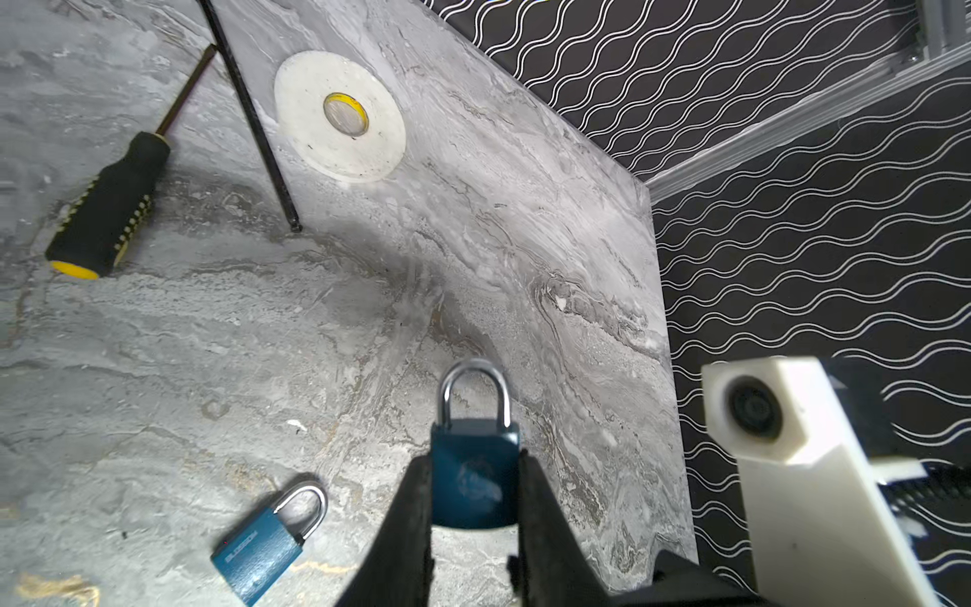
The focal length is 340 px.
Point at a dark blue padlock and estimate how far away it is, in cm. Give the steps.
Pixel: (473, 445)
Opposite edges: (430, 443), (519, 443)
Apparent span = 519 - 430 = 89 px
Actual span: about 2.3 cm
Depth = focal length * actual span / apparent span = 340 * 2.3 / 89 = 8.8 cm
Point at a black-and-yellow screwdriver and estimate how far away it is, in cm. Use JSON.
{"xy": [106, 218], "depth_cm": 19.0}
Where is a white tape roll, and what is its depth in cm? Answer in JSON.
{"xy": [318, 77], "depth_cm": 30.9}
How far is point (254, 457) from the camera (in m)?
0.225
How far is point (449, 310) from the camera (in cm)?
34.6
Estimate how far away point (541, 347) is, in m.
0.415
